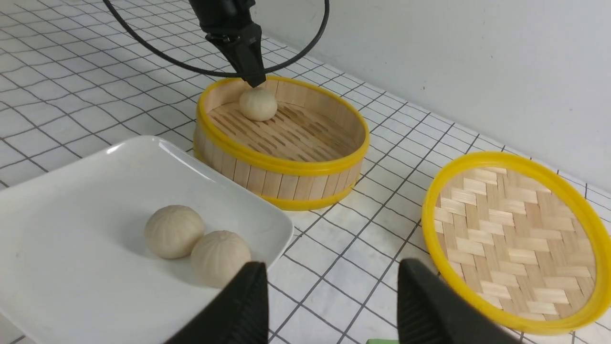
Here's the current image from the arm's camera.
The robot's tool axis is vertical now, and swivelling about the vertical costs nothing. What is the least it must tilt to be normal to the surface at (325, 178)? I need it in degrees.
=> 90°
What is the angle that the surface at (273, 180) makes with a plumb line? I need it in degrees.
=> 1°
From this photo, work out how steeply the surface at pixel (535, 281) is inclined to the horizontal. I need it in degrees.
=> 16°
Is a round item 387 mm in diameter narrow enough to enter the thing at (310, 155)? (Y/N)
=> N
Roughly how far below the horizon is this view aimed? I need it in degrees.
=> 34°
